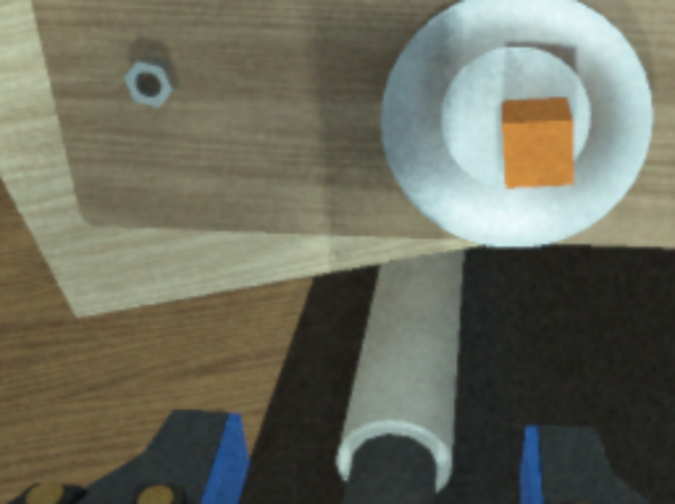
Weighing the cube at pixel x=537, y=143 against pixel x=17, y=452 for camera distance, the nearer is the cube at pixel x=537, y=143.
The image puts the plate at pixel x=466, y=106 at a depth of 52.3 centimetres.
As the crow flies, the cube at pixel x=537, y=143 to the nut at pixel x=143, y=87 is 24.8 centimetres.
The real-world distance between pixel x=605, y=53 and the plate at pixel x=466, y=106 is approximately 9.1 centimetres.
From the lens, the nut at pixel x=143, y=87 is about 55.1 centimetres away.
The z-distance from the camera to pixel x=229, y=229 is 59.9 centimetres.
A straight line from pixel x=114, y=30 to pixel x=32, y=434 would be 132.7 centimetres long.
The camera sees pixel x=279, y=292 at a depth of 145.4 centimetres.
